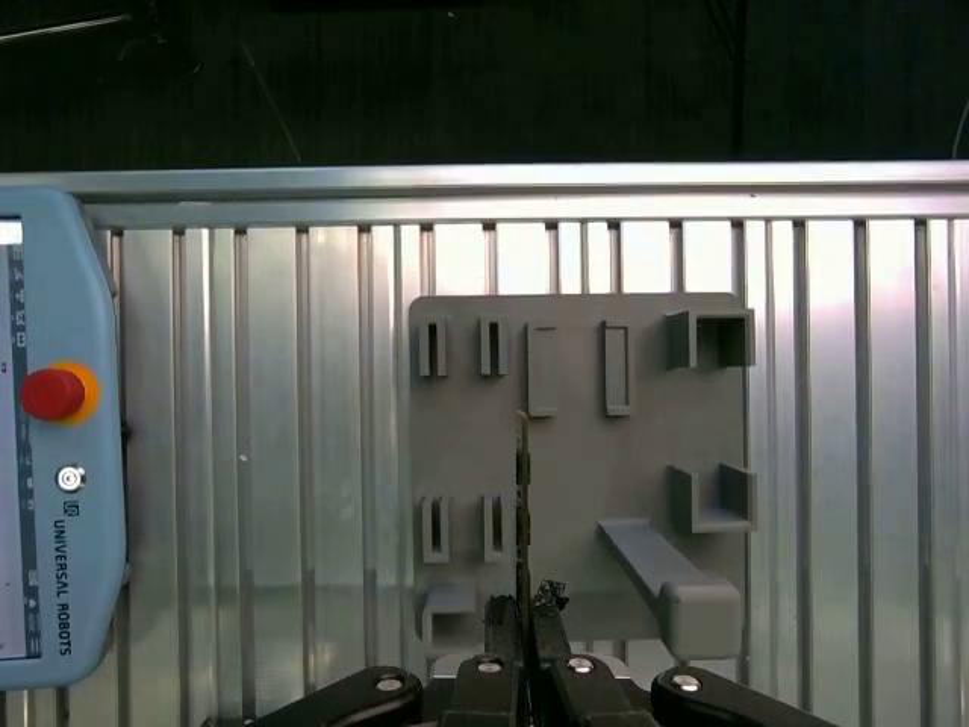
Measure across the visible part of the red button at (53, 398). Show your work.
True size ≈ 2.8 cm
Endpoints: (53, 370), (53, 420)
Apparent size = 420 - 370 = 50 px
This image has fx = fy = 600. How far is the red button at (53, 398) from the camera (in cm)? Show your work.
Distance = focal length × true size / apparent size = 600 × 2.8 / 50 = 33.6 cm
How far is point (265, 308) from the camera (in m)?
0.38
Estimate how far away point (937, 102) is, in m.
1.16
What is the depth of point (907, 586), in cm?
37.9
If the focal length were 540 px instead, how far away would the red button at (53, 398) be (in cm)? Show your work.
Distance = focal length × true size / apparent size = 540 × 2.8 / 50 = 30.2 cm
